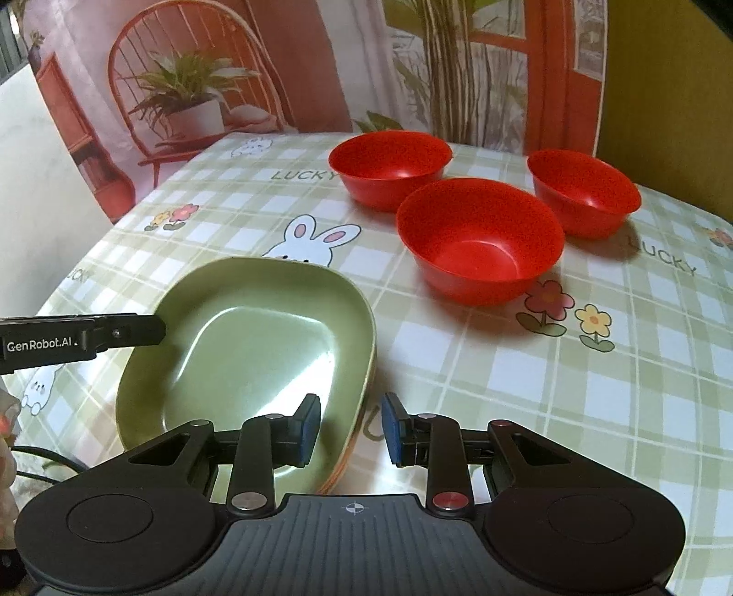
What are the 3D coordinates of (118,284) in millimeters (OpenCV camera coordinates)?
(-266, -41, 322)

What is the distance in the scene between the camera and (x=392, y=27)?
33.8 centimetres

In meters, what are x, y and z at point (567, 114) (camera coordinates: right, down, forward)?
(0.288, -0.276, 0.329)

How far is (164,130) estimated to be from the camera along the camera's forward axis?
0.60 m

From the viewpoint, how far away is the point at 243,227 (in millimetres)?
338

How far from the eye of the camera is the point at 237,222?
13.70 inches

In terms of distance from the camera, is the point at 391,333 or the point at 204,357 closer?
the point at 204,357

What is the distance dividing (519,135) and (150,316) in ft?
1.63

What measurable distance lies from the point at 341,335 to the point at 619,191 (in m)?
0.30

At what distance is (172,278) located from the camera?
0.31 meters

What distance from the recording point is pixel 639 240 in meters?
0.25

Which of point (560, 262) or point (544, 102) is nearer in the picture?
point (560, 262)

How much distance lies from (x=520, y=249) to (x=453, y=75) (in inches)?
12.49

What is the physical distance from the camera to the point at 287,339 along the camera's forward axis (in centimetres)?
19.9

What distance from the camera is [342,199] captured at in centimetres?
34.2

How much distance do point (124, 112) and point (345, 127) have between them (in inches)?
20.87

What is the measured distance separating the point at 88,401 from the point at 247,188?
1.010 feet

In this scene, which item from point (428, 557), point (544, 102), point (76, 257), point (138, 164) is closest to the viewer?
point (428, 557)

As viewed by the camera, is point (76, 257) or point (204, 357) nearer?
point (204, 357)

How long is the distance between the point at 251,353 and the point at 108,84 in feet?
2.54

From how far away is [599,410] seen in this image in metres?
0.17

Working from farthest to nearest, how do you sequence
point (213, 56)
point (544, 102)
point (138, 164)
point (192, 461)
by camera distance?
point (138, 164)
point (213, 56)
point (544, 102)
point (192, 461)

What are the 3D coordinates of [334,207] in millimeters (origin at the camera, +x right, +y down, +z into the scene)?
(-18, -114, 333)
